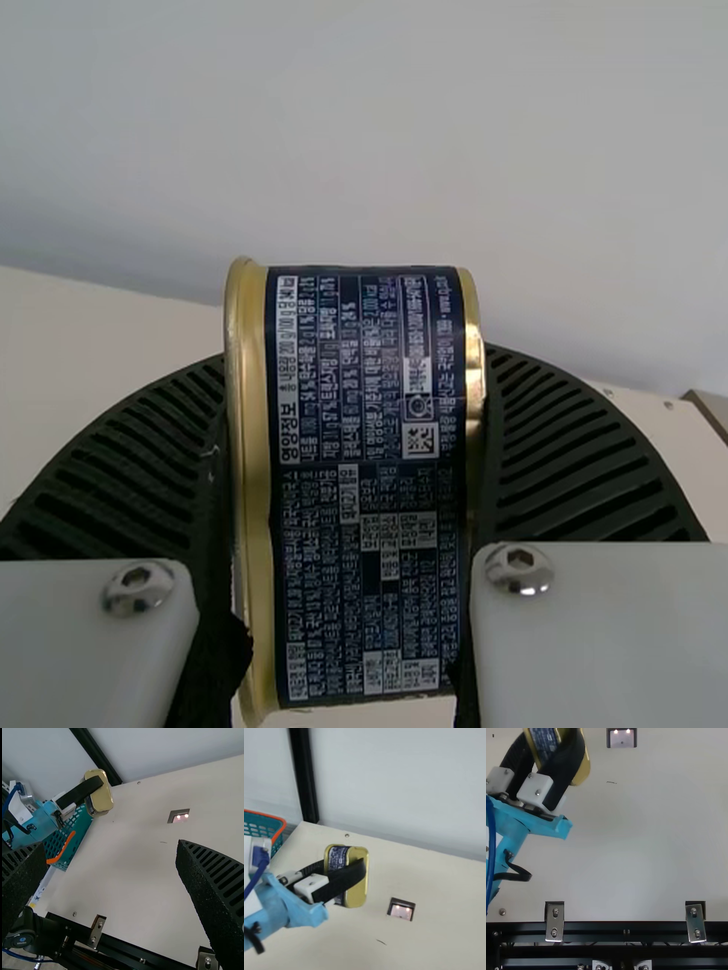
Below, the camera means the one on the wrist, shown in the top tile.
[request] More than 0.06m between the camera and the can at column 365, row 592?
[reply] yes
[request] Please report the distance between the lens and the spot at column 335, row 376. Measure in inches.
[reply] Close to 4.3in.
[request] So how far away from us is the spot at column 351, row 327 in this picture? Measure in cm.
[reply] Looks like 11.0cm.
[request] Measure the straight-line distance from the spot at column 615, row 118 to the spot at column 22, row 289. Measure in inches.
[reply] Close to 19.2in.
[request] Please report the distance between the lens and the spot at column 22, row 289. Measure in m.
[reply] Around 0.433m.
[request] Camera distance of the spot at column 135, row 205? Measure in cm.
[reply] The depth is 47.1cm.
